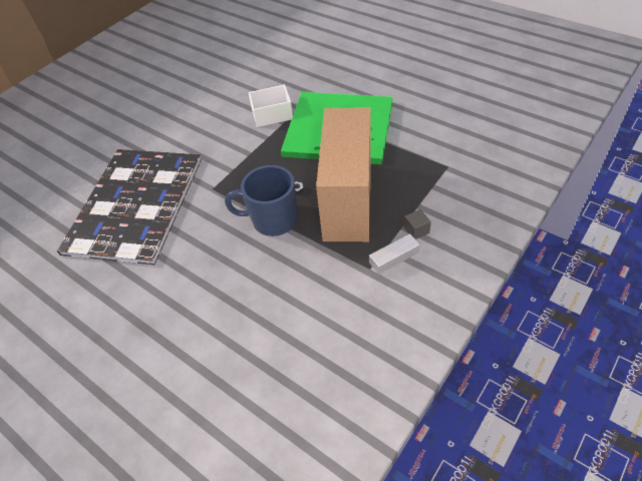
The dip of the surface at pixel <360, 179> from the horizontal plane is 0 degrees.
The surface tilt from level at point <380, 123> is 0 degrees.
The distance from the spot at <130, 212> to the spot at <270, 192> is 24 centimeters.
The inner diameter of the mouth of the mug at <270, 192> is 7 centimeters.
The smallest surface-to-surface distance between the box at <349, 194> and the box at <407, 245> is 3 centimeters.
